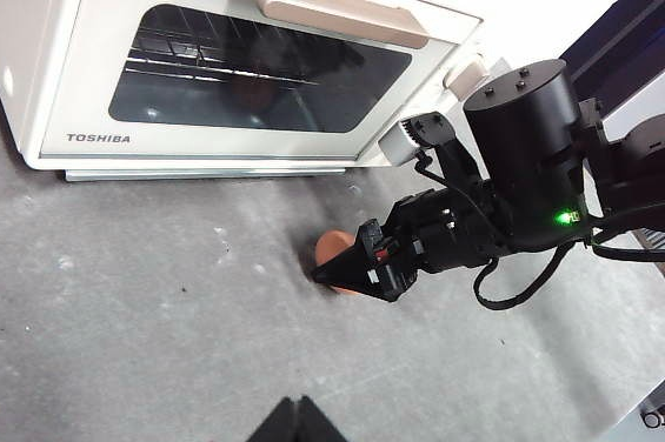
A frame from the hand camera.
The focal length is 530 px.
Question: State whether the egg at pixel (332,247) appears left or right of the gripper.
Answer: Right, as far as I can tell.

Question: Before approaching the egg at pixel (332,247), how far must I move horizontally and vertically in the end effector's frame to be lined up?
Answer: Move the gripper 0.029 m right and 0.060 m down.

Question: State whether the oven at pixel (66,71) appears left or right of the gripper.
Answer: Left, as far as I can tell.

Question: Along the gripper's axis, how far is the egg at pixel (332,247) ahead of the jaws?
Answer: Still 0.331 m.

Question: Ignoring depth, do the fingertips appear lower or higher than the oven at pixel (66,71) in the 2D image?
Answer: In the 2D image, the fingertips appear lower than the oven at pixel (66,71).

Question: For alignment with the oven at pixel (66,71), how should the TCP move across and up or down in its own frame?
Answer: You'd move 0.124 m left and 0.077 m up.

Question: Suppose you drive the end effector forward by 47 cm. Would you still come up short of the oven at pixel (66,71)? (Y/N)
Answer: N

